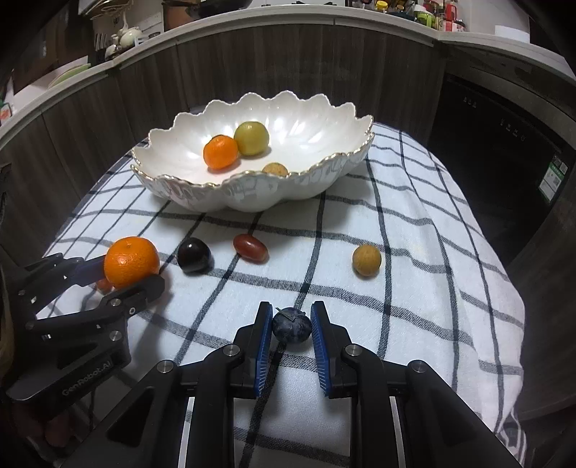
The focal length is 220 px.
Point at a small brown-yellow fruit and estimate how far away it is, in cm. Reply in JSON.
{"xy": [367, 259], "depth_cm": 14.9}
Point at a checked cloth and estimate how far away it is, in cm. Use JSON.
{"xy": [442, 302], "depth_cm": 13.1}
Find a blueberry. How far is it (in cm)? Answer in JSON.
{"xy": [291, 324], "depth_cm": 10.9}
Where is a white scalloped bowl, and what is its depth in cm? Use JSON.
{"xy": [319, 140], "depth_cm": 27.7}
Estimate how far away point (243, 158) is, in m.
0.265
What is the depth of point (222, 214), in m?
0.209
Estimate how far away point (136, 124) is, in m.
0.758
